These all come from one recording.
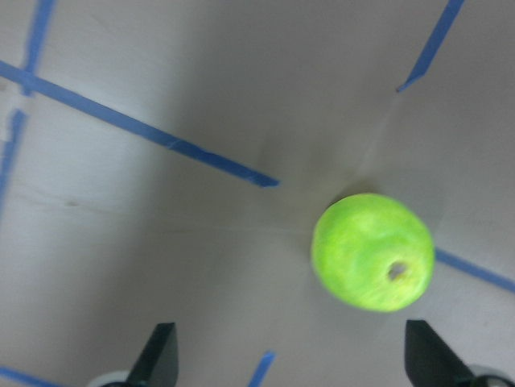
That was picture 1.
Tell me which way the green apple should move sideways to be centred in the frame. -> left
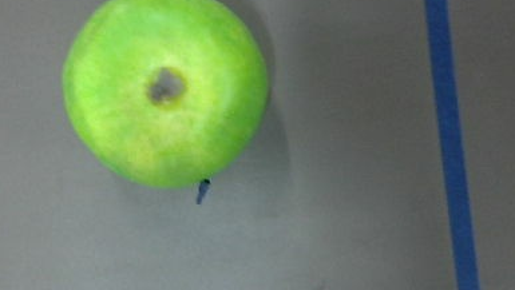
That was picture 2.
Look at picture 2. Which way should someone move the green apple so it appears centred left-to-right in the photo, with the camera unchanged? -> right
